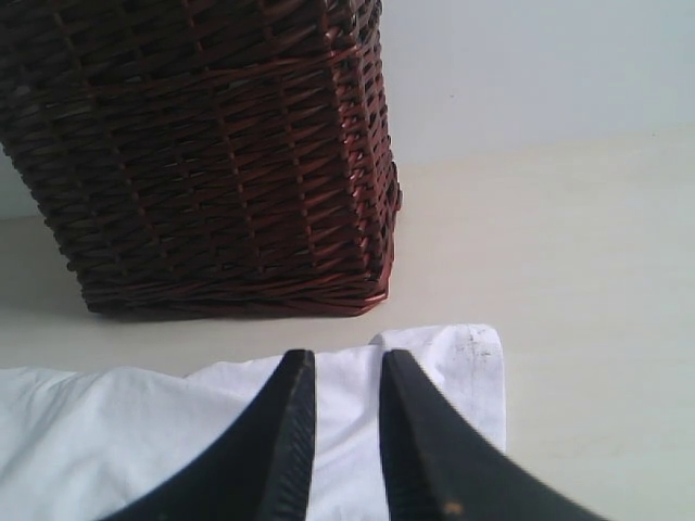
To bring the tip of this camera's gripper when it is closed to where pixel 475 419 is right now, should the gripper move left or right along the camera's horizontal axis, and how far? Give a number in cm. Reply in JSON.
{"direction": "right", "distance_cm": 7.5}

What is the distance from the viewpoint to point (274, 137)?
1.166 ft

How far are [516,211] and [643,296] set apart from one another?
155mm

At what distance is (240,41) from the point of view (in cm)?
32.5

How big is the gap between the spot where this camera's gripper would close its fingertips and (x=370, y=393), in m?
0.23

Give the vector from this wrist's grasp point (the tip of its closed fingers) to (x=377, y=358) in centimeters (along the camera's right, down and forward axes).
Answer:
(2.0, 4.8, 24.8)

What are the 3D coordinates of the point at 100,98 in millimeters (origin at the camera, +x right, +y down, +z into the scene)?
(-161, -93, 354)

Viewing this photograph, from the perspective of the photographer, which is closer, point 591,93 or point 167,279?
point 167,279

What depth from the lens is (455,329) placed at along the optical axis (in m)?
0.39

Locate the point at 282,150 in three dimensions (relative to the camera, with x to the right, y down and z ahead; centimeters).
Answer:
(-4.2, -6.0, 36.0)

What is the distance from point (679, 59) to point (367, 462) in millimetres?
537

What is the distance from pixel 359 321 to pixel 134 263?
0.19 meters

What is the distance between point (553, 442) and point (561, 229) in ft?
0.75

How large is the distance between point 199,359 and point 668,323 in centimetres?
33.0

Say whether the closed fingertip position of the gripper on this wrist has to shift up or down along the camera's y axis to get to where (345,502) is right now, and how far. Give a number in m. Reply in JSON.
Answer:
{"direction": "down", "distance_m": 0.105}

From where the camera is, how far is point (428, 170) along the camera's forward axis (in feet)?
2.04

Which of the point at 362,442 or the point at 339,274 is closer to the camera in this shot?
the point at 362,442

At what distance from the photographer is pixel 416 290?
434 millimetres

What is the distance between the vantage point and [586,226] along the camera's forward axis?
47.2 centimetres

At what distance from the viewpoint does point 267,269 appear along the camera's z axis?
41.7cm

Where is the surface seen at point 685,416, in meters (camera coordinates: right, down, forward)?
(0.188, 0.098, 0.298)

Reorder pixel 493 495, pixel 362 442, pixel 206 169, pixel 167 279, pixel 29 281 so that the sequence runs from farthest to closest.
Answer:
pixel 29 281 > pixel 167 279 > pixel 206 169 > pixel 362 442 > pixel 493 495

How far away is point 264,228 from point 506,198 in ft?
0.87

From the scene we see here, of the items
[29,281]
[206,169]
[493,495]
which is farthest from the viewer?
[29,281]

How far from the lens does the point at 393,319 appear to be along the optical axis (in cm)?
40.8

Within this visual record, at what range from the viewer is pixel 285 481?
0.237 ft

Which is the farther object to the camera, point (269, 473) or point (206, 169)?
point (206, 169)
